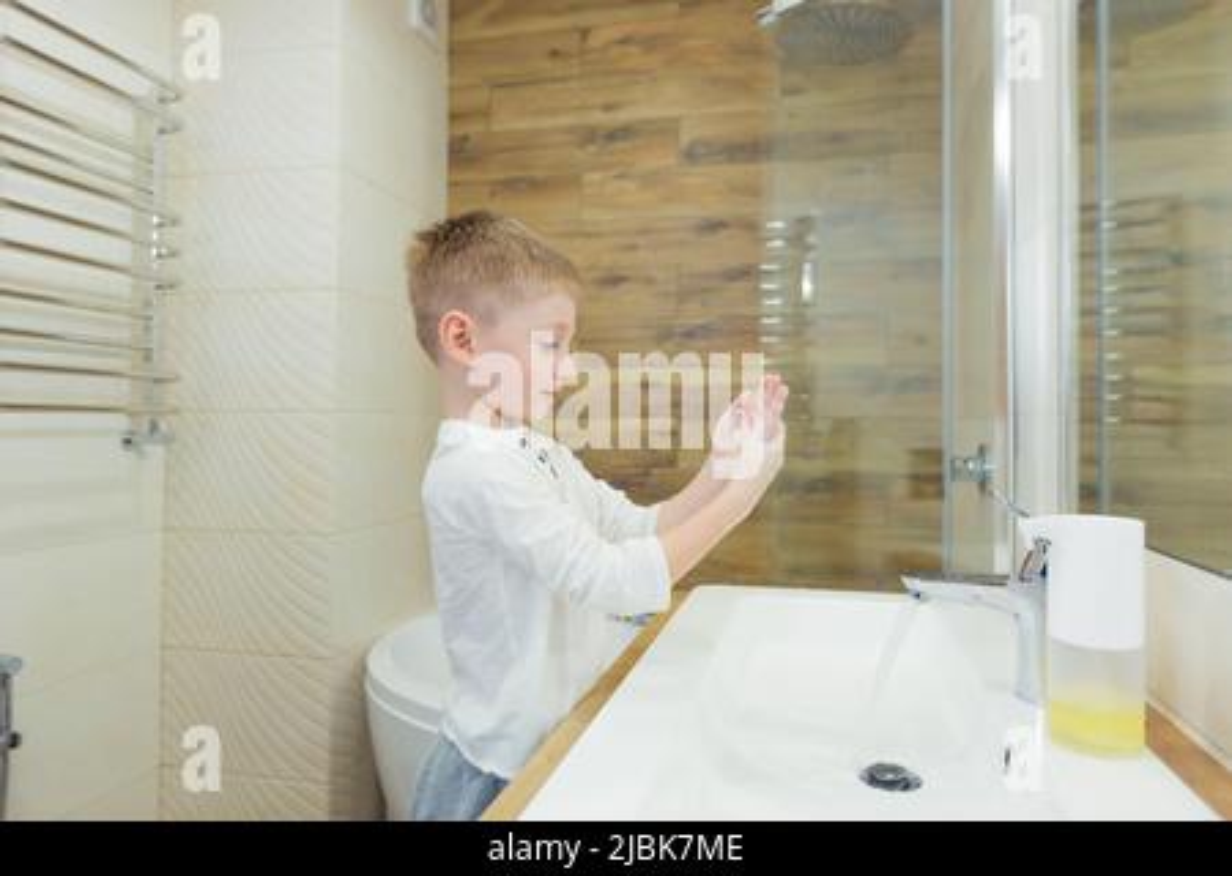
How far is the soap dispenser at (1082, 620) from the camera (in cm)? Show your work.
Endpoints: (1085, 514), (1091, 753)
Physical span ≈ 18.3 cm
Span in the image = √((1091 - 1085)² + (753 - 514)²) = 239 px
Focal length ≈ 800 px
Depth = focal length · physical span / span in the image = 800 · 18.3 / 239 = 61.3 cm
